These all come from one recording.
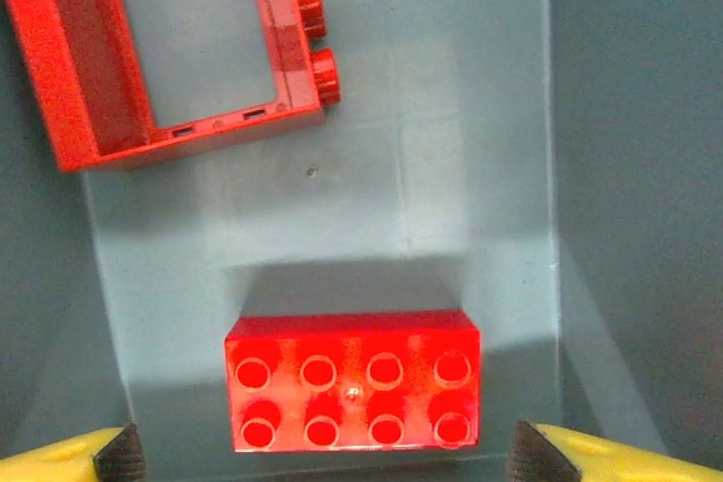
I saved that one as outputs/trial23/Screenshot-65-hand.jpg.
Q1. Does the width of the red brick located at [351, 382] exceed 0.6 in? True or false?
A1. true

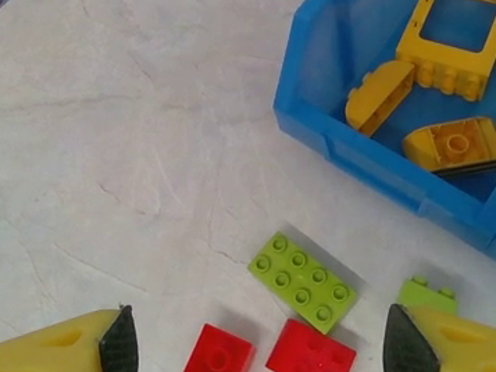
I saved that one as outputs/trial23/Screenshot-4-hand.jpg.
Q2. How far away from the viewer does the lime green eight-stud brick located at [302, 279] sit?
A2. 13 in

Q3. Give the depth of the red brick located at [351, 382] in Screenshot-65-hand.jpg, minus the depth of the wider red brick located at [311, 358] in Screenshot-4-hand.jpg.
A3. -8 in

